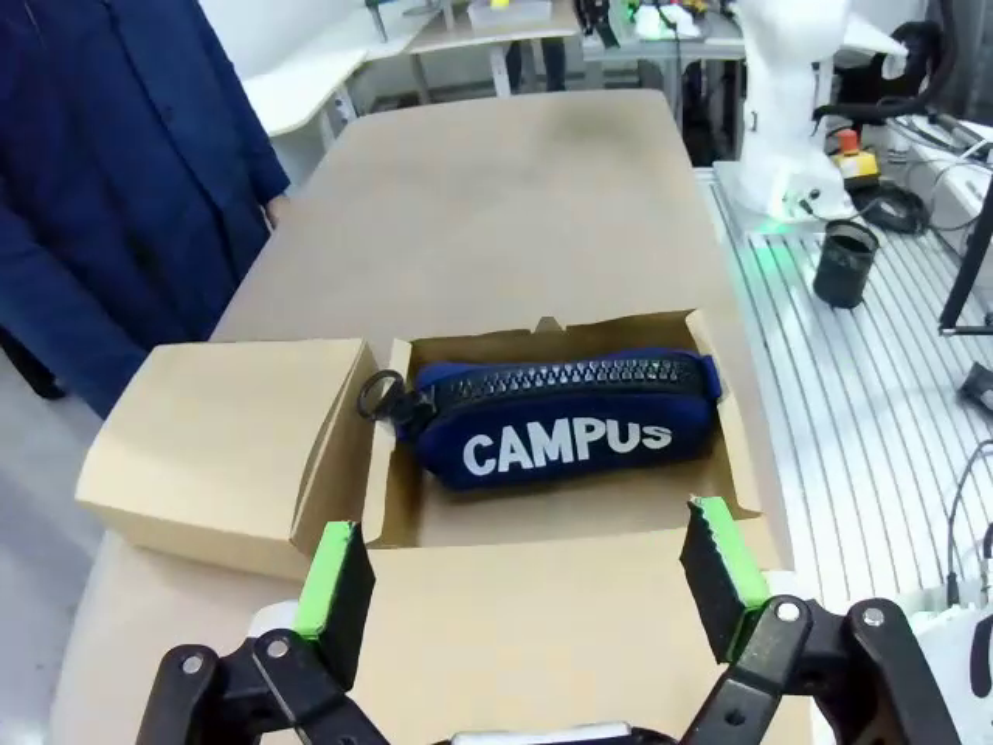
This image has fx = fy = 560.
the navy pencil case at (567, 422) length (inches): 8.4
